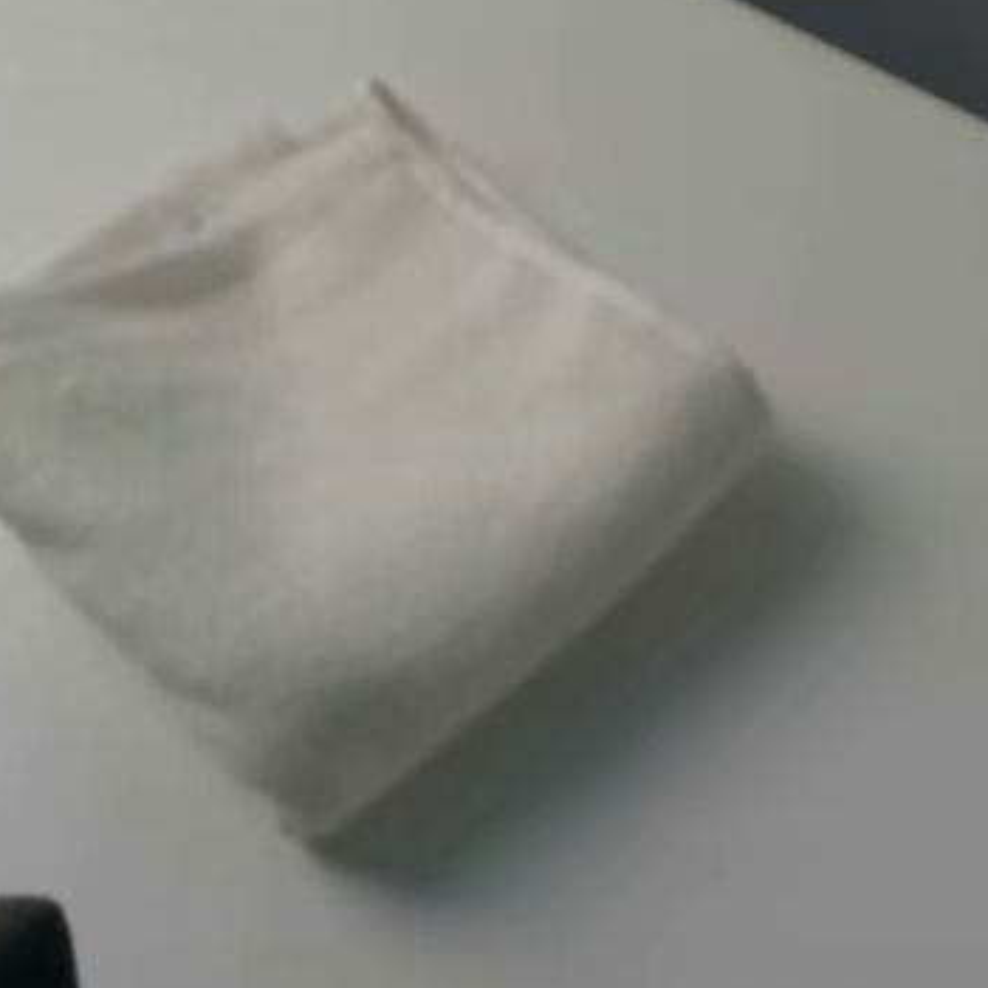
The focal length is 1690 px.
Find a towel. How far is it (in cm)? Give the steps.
Pixel: (317, 464)
Endpoints: (88, 617), (523, 215)
Size in pixels = sqrt((523 - 88)^2 + (617 - 215)^2) = 592 px
Real size: about 16.1 cm
Depth = focal length * real size / size in pixels = 1690 * 16.1 / 592 = 46.0 cm
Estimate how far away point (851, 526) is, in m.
0.476
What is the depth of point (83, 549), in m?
0.405
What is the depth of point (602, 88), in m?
0.537
